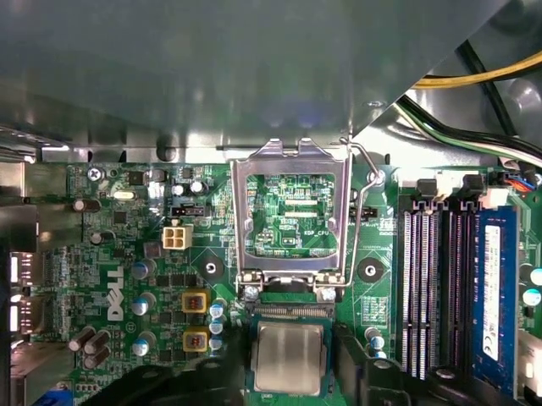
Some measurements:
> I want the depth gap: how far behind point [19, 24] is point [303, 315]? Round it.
4 inches
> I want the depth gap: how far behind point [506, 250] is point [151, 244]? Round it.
1 inch
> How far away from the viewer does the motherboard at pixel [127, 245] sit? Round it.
6 inches
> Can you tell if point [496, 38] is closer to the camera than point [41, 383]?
no
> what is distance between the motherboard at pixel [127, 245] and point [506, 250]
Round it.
6 inches
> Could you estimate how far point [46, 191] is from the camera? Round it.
6 inches
